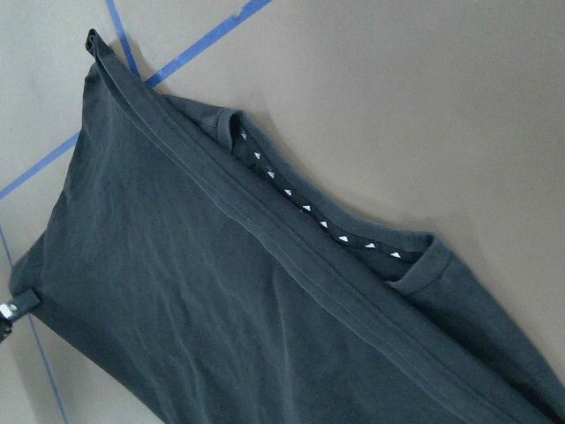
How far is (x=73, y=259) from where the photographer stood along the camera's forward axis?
0.501 m

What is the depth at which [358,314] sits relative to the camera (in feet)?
0.946

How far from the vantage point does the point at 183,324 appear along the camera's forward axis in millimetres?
413

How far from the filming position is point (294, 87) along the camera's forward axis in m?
0.305

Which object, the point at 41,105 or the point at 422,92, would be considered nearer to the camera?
the point at 422,92

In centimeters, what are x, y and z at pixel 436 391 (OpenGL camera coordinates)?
(10.0, -11.8, -26.6)

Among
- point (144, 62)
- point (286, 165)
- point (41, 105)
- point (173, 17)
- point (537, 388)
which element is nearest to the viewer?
point (537, 388)

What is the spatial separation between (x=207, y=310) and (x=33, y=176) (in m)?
0.317

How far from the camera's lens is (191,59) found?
0.349m

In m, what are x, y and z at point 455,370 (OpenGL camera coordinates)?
(0.109, -0.101, -0.259)

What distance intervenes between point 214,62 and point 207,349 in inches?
10.42

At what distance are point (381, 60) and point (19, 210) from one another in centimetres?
53.0

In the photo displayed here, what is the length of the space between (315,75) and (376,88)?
0.154 ft

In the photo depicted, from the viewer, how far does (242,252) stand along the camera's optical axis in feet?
1.146

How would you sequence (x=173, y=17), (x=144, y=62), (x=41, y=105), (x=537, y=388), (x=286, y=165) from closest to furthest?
(x=537, y=388)
(x=286, y=165)
(x=173, y=17)
(x=144, y=62)
(x=41, y=105)

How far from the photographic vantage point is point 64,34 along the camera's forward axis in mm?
437

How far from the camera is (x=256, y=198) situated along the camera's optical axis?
32.8cm

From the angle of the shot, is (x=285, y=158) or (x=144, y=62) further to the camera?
(x=144, y=62)

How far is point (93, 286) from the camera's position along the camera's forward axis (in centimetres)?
49.1

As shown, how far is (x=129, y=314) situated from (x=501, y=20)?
0.441 m

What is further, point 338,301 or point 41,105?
point 41,105

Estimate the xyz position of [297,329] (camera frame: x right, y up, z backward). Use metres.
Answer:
(0.011, -0.094, -0.324)

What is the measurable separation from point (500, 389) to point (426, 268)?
0.274 ft
